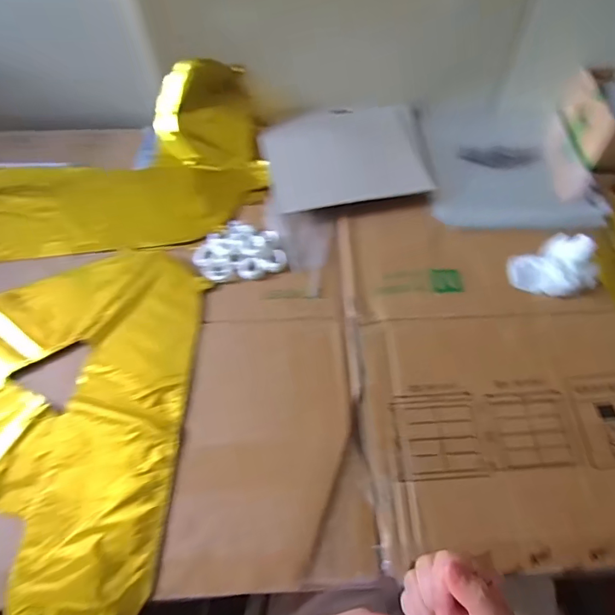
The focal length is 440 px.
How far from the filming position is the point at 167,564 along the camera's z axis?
344 mm

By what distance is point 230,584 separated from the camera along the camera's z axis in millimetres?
335

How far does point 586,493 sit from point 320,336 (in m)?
0.29

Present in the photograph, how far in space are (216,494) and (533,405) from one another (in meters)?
0.31

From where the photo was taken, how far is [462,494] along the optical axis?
37.0cm

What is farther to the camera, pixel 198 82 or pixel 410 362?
pixel 198 82

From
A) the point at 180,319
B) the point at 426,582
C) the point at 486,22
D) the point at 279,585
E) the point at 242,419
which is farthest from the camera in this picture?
the point at 486,22

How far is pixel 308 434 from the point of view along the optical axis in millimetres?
399

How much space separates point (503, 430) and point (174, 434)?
0.31m

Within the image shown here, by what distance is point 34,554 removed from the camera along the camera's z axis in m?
0.35

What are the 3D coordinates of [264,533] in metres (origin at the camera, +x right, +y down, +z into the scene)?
(-0.036, 0.192, 0.359)

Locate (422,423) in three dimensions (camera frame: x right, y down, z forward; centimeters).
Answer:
(11.0, 11.3, 40.7)

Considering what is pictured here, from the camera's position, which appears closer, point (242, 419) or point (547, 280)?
point (242, 419)

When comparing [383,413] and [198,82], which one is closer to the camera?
[383,413]

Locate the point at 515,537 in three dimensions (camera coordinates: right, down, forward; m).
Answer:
(0.178, 0.198, 0.350)

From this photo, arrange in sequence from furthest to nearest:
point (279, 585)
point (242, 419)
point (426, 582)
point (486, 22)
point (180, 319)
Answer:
point (486, 22), point (180, 319), point (242, 419), point (279, 585), point (426, 582)

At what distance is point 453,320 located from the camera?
473 mm

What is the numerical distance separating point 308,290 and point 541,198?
34.3 cm

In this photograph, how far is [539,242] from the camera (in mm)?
517

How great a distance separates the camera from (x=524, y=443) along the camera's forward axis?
0.39 meters

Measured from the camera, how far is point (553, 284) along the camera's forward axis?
0.47 m

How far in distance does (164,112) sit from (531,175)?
1.598 ft

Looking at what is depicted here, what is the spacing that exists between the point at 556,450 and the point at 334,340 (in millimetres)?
238
